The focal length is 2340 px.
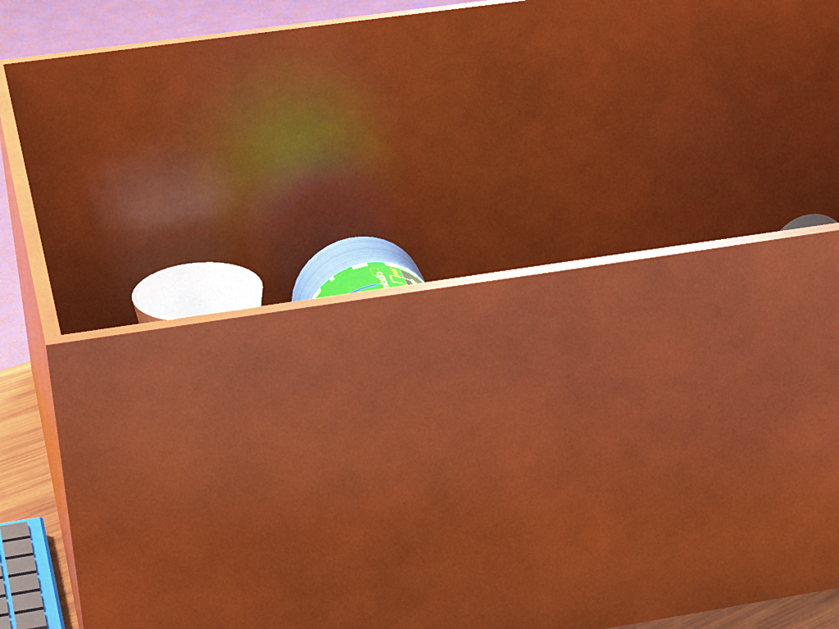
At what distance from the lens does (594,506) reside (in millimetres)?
1231

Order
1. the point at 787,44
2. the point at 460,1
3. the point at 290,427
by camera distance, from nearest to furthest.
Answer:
the point at 290,427 → the point at 787,44 → the point at 460,1

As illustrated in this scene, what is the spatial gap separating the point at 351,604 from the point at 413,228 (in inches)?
16.23

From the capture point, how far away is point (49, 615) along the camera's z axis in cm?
127.8

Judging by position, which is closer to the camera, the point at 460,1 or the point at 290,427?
the point at 290,427

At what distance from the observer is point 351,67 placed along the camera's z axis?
1514 mm

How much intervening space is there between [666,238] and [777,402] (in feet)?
1.340

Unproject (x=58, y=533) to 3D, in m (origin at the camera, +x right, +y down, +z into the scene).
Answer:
(-0.213, 0.129, 1.379)

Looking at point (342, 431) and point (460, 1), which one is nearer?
point (342, 431)

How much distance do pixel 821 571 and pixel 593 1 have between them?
0.440 meters

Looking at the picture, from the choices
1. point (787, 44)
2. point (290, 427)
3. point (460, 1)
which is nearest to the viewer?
point (290, 427)

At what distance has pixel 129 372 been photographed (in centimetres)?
113.3

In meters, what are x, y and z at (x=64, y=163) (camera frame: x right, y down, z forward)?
(-0.228, -0.097, 1.498)

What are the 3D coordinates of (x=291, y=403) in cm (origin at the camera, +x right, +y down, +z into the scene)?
(-6.4, 4.4, 116.1)

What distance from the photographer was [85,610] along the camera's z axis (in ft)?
3.893

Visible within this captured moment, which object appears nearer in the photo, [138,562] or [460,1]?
[138,562]

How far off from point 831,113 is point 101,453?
67.1 cm

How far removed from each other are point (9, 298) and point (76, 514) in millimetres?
2403

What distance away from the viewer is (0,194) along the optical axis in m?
3.868

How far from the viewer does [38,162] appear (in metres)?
1.494

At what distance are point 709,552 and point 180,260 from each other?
0.456 meters

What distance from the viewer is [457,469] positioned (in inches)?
47.28

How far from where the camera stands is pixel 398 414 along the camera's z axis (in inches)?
46.39
